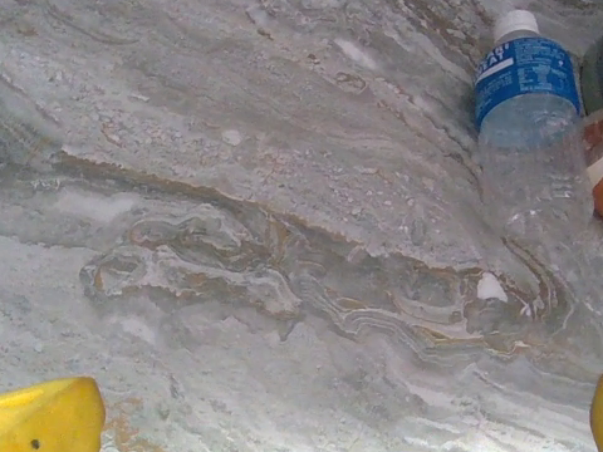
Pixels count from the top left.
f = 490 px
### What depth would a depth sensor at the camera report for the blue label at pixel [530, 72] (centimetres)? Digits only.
29.4

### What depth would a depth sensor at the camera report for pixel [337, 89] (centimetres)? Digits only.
31.8

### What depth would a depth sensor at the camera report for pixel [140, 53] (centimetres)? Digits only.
28.6

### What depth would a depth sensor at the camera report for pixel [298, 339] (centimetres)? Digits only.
25.1

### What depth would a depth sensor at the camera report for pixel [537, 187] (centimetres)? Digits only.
27.1

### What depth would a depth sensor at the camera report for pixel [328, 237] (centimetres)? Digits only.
27.7

